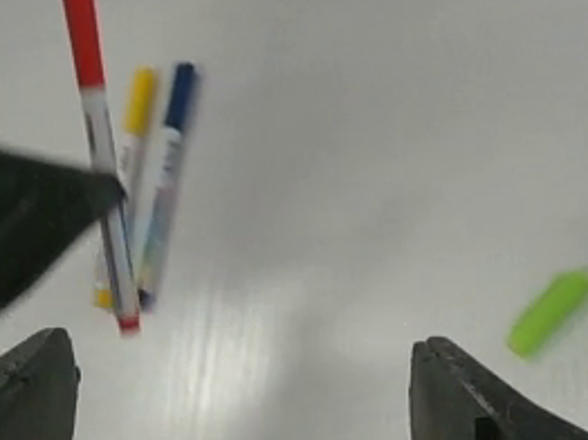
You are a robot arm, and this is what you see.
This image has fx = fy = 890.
- Work out how far point (438, 358) is from point (200, 41). In millimetres, please. Reply in plain English.
- Point (438, 358) and point (200, 41) sit about 403 millimetres from each other.
- How far into the scene is point (438, 358), counting from the camera, in millimetres? Reply in plain English.
- The scene depth at point (438, 358) is 131 millimetres.
- which of point (373, 259) and point (216, 97) does the camera see from farther away
Reply in plain English.
- Between point (373, 259) and point (216, 97), the one lying at greater depth is point (216, 97).
- Estimate the camera's range to point (10, 135). In millimetres, please. Reply in plain English.
- Measured from the camera, point (10, 135) is 538 millimetres away.
